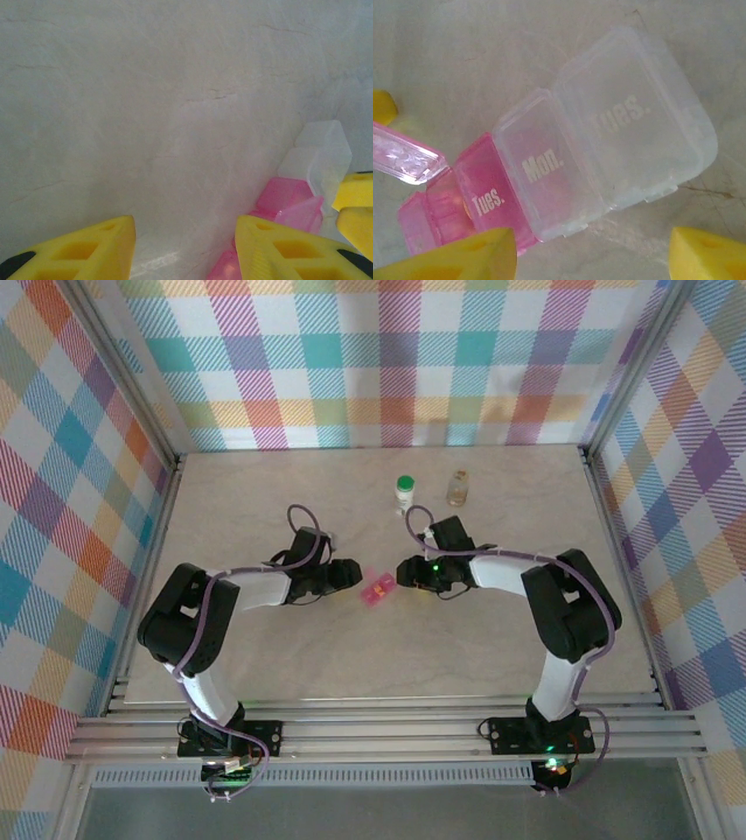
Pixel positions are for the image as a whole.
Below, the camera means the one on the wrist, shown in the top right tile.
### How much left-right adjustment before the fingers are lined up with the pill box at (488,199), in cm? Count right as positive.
-3.4

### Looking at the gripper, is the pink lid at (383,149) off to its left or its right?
left

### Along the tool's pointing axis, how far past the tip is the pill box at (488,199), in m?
0.020

